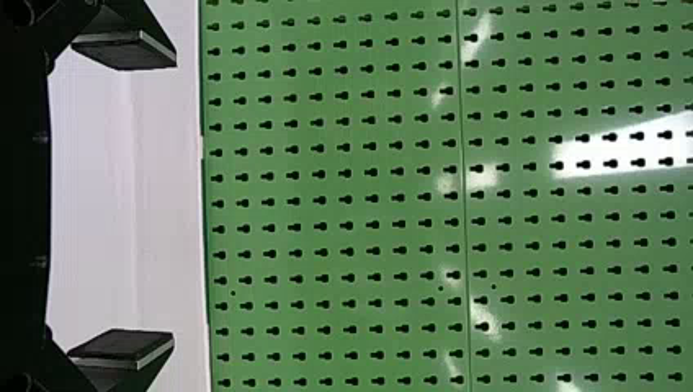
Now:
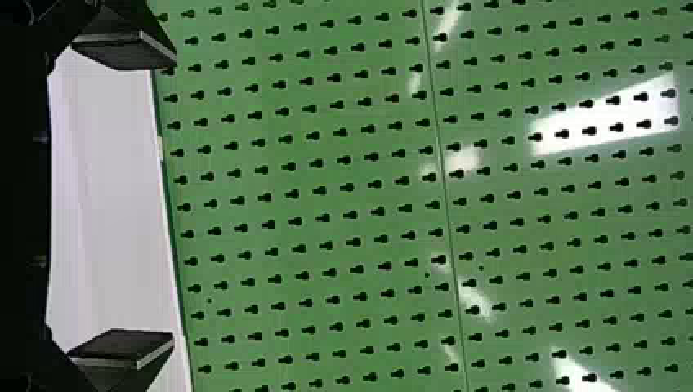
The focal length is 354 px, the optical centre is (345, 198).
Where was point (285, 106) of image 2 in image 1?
[320, 117]
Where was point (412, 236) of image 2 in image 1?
[430, 249]
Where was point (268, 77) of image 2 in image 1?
[307, 89]
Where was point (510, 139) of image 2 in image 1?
[532, 165]
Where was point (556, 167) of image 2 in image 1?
[575, 196]
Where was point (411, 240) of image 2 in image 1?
[428, 254]
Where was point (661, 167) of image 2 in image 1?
[680, 204]
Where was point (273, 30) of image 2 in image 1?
[315, 45]
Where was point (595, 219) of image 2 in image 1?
[610, 250]
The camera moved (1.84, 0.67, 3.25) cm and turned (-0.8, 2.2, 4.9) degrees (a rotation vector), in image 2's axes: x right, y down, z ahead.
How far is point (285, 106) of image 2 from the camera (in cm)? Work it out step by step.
Match in image 1: (320, 117)
Lens distortion: small
Corrected for the turn = (320, 117) rotated by (0.8, -2.2, -4.9) degrees = (299, 115)
Disparity in x = 299 − 285 = 14 px
Pixels from centre = 299 − 345 = -46 px
Depth = (focal length × move right − pixels from centre × move ahead) ÷ disparity = (354 × 1.84 − (-46) × 3.25) ÷ 14 = (651.36 − (-149.5)) ÷ 14 = 800.86 ÷ 14 = 57.2 cm
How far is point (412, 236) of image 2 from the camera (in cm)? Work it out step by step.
Match in image 1: (430, 249)
Lens distortion: small
Corrected for the turn = (430, 249) rotated by (0.8, -2.2, -4.9) degrees = (419, 237)
Disparity in x = 419 − 412 = 7 px, too small to triangulate
Depth ≈ 57.1 cm
